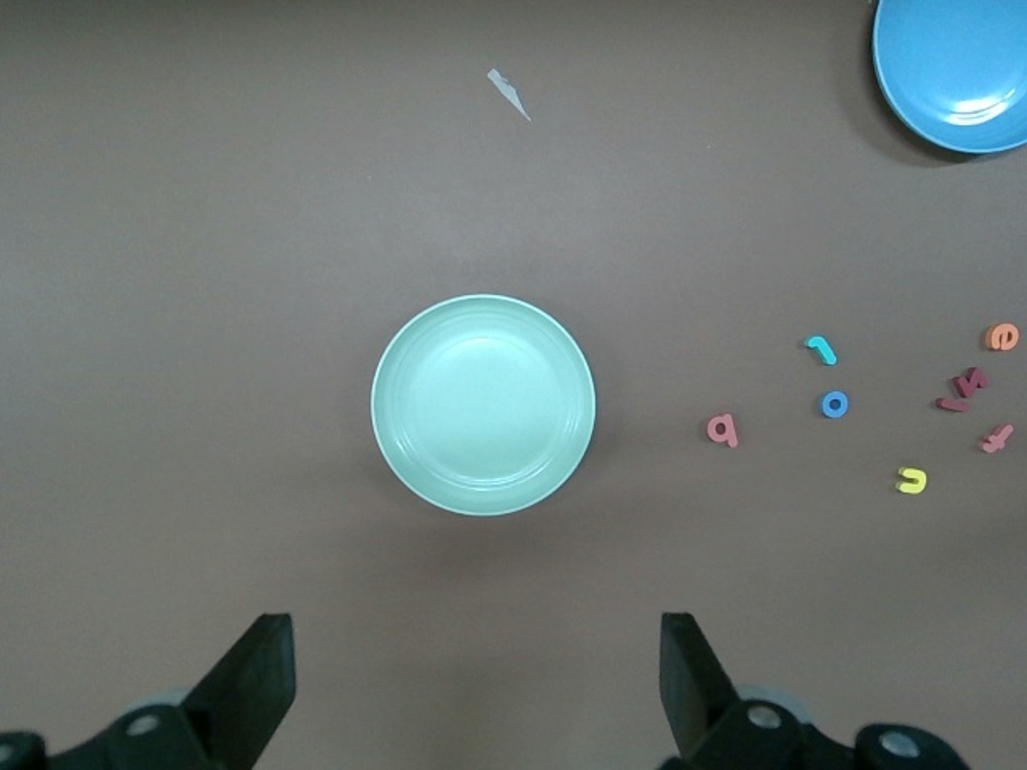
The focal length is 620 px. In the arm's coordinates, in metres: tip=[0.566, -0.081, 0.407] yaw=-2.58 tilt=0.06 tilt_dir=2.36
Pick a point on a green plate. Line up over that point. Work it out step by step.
Green plate: pixel (483, 393)
Going straight down, the gripper lands at: (501, 393)
Offset right in the picture: about -0.015 m
Offset up in the picture: about 0.000 m
Picture right, in the arm's axes = (cos(yaw), sin(yaw)) = (cos(-2.58), sin(-2.58)) = (-0.846, -0.533)
Picture up, in the arm's axes = (-sin(yaw), cos(yaw)) = (0.533, -0.846)
Move = offset right * picture right + offset up * picture up = -0.015 * (-0.846, -0.533) + 0.000 * (0.533, -0.846) = (0.013, 0.008) m
Goal = tip + move = (0.566, -0.081) + (0.013, 0.008) = (0.579, -0.073) m
Length of the move = sqrt(0.013^2 + 0.008^2) = 0.015 m
Lined up before moving (within 0.02 m)? 0.015 < 0.02, so yes
